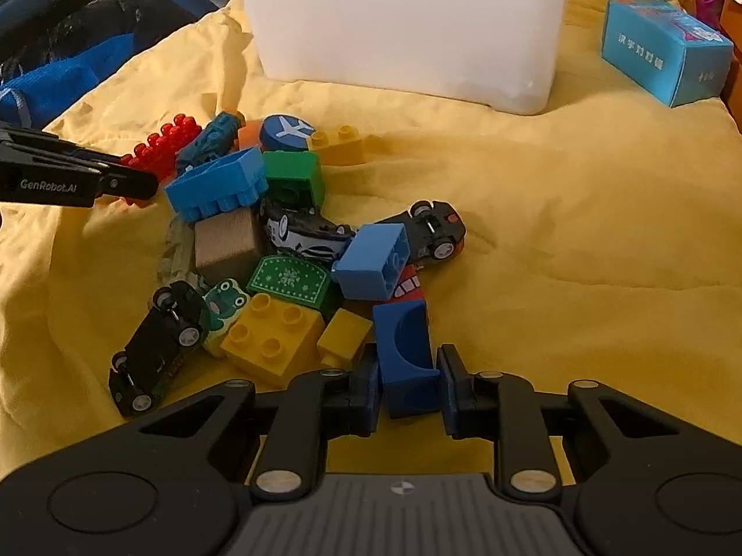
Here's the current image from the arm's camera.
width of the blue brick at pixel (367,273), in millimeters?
Somewhere near 28 millimeters.

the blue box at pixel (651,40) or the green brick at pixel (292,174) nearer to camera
It's the green brick.

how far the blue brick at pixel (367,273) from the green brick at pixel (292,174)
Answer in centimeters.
Approximately 8.0 centimeters.

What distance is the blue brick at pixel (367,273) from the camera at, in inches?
Depth: 6.3 inches.

